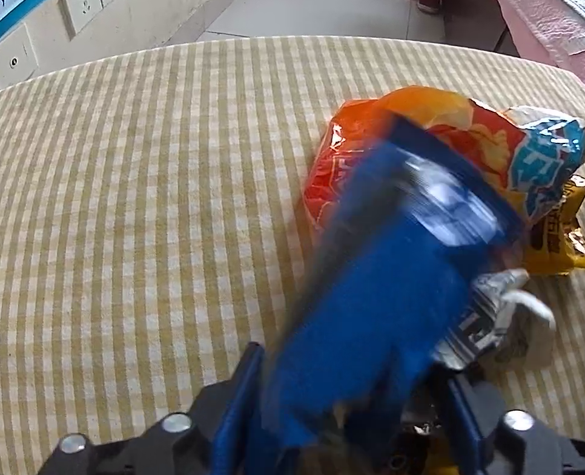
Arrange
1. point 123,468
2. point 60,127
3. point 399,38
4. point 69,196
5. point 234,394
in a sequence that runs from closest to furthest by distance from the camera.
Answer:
point 123,468, point 234,394, point 69,196, point 60,127, point 399,38

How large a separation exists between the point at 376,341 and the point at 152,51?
234mm

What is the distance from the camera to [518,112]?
13.1 cm

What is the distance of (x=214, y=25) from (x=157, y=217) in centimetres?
107.4

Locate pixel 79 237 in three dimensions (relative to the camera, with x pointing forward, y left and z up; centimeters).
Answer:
(15.2, 9.9, 0.1)

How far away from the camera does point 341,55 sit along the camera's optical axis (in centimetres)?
22.6

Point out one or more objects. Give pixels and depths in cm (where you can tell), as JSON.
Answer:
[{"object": "orange snack bag", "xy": [435, 111], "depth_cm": 13.9}, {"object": "silver-white wrapper", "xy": [508, 313]}, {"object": "yellow wrapper", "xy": [558, 234], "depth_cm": 13.7}, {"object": "motion-blurred blue wrapper", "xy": [375, 301], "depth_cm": 7.9}]

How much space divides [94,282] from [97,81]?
13.8 centimetres

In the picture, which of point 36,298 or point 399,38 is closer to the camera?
point 36,298

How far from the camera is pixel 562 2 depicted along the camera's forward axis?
358 mm

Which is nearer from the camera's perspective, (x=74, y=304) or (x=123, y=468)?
(x=123, y=468)

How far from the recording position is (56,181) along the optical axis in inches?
6.48

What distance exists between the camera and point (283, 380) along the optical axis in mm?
77

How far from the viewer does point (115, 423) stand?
0.117 meters

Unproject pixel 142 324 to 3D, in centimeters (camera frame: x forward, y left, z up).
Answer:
(13.7, 6.0, -3.3)

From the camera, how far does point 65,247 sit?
15.0cm

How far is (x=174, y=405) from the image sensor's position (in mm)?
123

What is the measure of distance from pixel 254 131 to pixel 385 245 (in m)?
0.127
